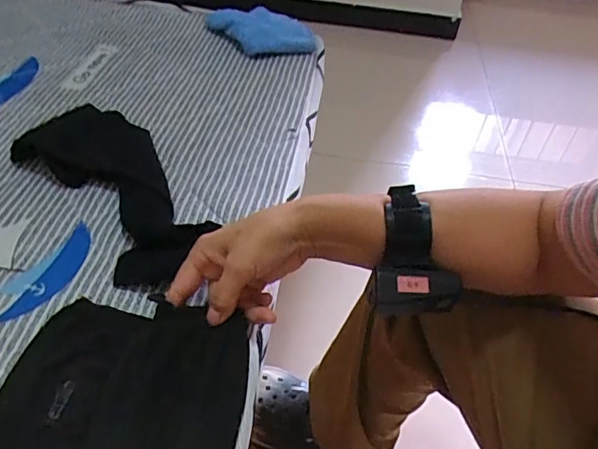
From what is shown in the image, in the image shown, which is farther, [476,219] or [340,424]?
[340,424]

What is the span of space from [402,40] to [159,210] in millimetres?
1902

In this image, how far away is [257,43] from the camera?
2.482 feet

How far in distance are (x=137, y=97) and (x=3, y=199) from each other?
229 mm

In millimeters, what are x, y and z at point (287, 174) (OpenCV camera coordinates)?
(-13, -55, 551)

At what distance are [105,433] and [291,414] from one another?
0.45m

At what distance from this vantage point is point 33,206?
49.4 cm

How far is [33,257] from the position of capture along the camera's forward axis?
44.7 cm

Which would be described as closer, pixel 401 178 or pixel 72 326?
pixel 72 326

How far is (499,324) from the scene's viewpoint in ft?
1.40

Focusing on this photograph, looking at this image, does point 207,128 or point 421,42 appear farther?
point 421,42

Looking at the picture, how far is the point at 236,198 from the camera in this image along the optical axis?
0.52 m

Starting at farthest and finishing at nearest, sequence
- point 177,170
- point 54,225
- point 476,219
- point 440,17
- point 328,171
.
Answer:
point 440,17 > point 328,171 > point 177,170 > point 54,225 > point 476,219

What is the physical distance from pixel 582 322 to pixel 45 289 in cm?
45.0

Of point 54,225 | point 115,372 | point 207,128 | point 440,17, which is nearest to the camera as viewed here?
point 115,372

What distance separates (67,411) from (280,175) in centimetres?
30.5

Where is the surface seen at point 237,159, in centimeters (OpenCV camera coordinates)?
(-7.0, -7.4, 57.0)

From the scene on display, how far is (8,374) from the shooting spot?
0.37m

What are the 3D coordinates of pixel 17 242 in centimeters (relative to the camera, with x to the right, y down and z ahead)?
(-26.3, 1.7, 46.0)

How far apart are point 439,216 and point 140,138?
341mm

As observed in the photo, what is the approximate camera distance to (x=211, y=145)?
57.7 centimetres

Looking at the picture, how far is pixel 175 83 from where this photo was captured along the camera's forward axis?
687 mm

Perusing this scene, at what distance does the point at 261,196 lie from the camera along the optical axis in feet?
1.72
